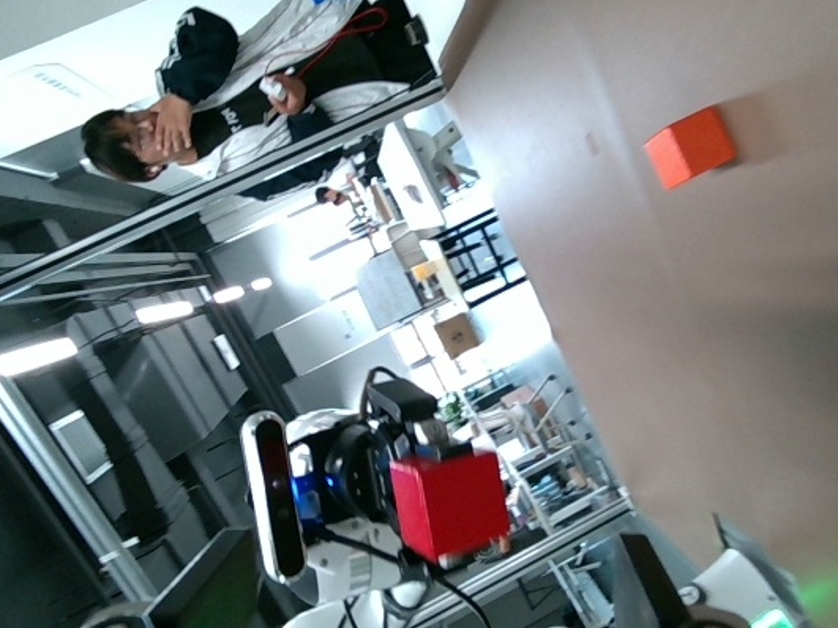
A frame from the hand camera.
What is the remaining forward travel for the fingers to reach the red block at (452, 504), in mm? ~137 millimeters
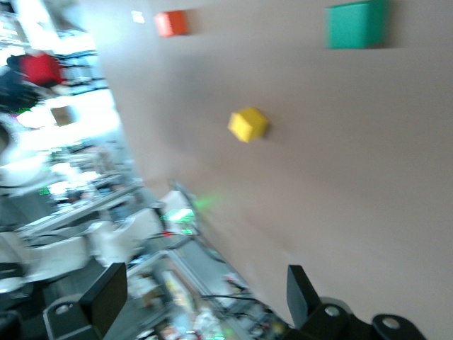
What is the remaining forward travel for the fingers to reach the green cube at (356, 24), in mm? ~179 millimeters
